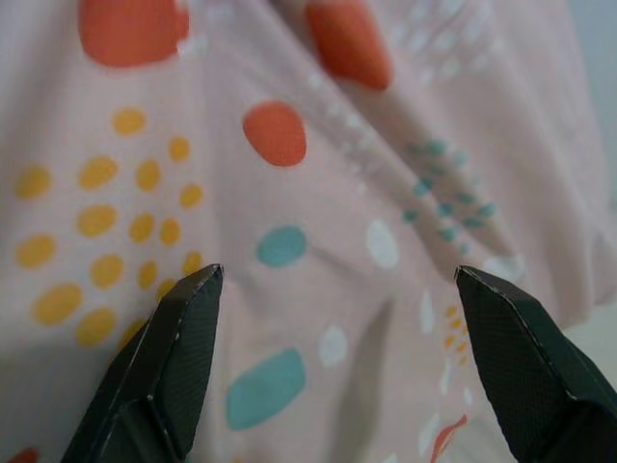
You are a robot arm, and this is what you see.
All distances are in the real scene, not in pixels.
Input: Please compute the straight-line distance between the spot at pixel (335, 402) and the spot at pixel (121, 122).
Output: About 4.5 inches.
Input: How far is the spot at pixel (247, 243) from me, looking through this camera?
Output: About 4.7 inches.
Input: How much distance lies between the spot at pixel (362, 349) and the spot at pixel (344, 33), point to point?
Output: About 4.3 inches.
Input: Is the spot at pixel (404, 251) nearer the camera than the spot at pixel (121, 122), or is it the reverse?
Output: The spot at pixel (121, 122).
Input: Camera distance of the spot at pixel (344, 33)?
Output: About 4.7 inches.
Input: Order the spot at pixel (123, 223) and the spot at pixel (362, 349) by distance to the camera: which is closest?
Output: The spot at pixel (123, 223).
